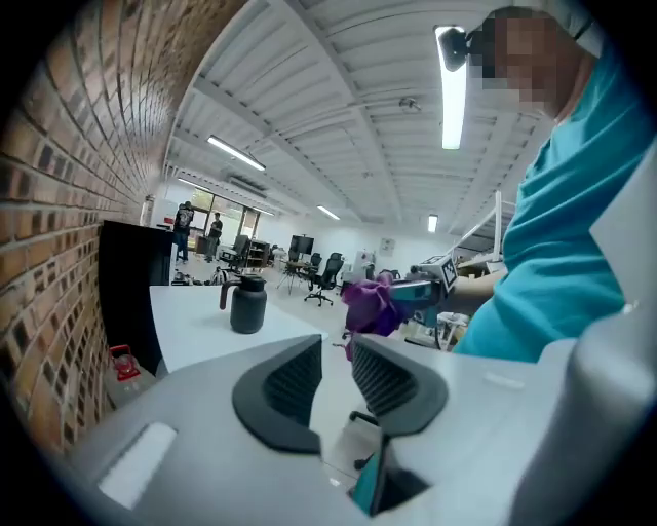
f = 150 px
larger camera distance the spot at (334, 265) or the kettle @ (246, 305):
The spot at (334, 265).
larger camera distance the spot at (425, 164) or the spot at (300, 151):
The spot at (300, 151).
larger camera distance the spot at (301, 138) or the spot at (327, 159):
The spot at (327, 159).
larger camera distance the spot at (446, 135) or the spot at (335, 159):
The spot at (335, 159).
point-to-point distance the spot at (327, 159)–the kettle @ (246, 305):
9.8 feet.
